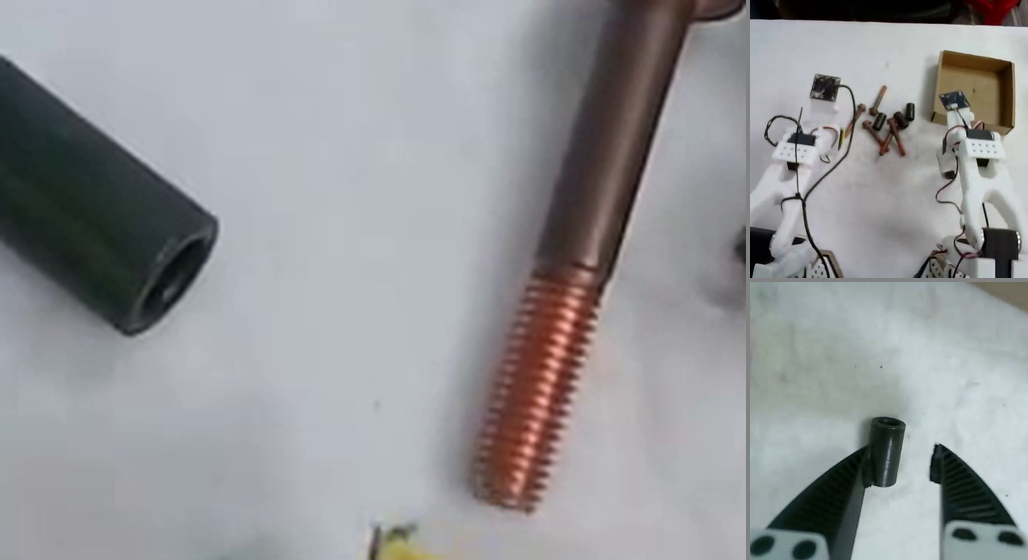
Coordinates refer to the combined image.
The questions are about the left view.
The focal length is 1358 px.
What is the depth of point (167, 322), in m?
0.176
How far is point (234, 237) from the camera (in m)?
0.178
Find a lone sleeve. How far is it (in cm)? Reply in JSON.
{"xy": [65, 192], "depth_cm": 16.4}
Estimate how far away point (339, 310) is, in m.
0.176
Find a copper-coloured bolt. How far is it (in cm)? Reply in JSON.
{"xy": [617, 192], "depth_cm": 17.0}
